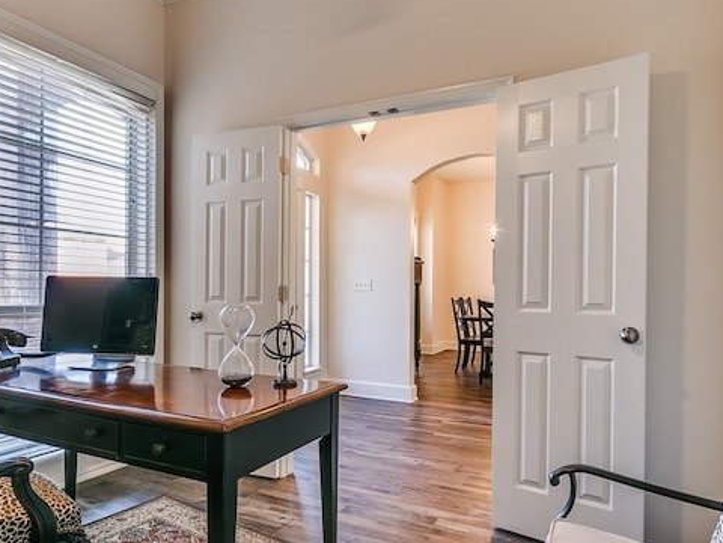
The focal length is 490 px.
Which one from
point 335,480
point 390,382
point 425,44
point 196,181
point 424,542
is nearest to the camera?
point 335,480

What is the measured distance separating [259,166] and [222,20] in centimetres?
110

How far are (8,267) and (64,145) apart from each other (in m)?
0.77

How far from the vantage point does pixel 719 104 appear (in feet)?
6.60

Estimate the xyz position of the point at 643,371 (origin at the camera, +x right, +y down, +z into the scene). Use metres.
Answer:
(1.16, 0.41, 2.00)

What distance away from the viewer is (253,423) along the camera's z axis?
1405mm

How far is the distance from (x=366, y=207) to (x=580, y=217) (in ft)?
10.6

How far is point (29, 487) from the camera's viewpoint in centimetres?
137

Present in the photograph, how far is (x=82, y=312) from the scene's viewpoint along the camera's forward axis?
219 cm

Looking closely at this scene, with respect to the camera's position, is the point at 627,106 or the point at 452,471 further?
the point at 452,471

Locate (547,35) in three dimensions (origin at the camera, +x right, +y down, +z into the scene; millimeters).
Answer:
(883, -1117, 2334)

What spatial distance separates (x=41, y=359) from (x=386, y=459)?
83.0 inches

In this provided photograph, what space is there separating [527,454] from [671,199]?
129 centimetres

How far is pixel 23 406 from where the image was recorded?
68.7 inches

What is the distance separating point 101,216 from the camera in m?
3.08

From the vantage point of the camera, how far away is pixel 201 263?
10.4 ft

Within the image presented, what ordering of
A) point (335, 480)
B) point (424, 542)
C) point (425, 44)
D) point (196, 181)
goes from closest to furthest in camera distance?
1. point (335, 480)
2. point (424, 542)
3. point (425, 44)
4. point (196, 181)

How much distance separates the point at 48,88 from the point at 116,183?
64 centimetres

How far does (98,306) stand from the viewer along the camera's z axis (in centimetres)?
218

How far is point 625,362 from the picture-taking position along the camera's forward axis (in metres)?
2.03

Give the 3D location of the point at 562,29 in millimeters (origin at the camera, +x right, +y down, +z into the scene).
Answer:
(943, -1131, 2305)

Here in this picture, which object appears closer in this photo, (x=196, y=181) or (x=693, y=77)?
(x=693, y=77)

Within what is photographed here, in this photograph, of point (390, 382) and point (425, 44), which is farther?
point (390, 382)
